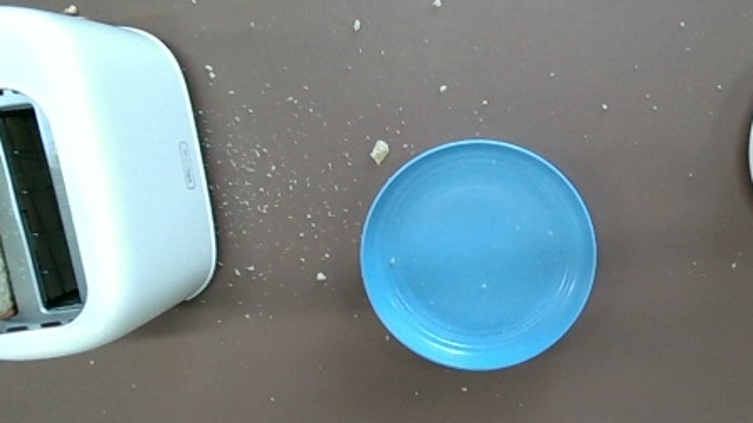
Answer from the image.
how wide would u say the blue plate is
19.8 cm
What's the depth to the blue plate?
56.4 cm
